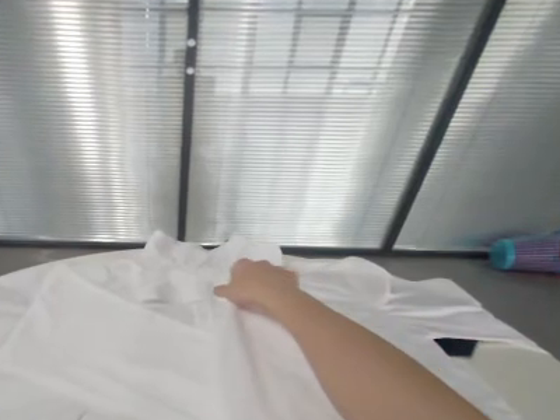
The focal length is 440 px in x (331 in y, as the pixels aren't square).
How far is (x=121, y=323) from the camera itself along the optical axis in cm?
47.3

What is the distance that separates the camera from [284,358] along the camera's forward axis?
41.3cm

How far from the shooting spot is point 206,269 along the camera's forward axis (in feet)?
2.15

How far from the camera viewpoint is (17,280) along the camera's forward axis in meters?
0.54

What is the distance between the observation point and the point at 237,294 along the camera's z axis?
51.5 cm

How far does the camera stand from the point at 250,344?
1.423 ft

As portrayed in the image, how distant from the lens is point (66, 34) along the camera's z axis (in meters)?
3.46

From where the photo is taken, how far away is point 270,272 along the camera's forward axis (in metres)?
0.51

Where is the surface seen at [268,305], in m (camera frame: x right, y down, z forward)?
(-0.009, 0.131, 0.464)

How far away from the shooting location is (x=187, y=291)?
578mm
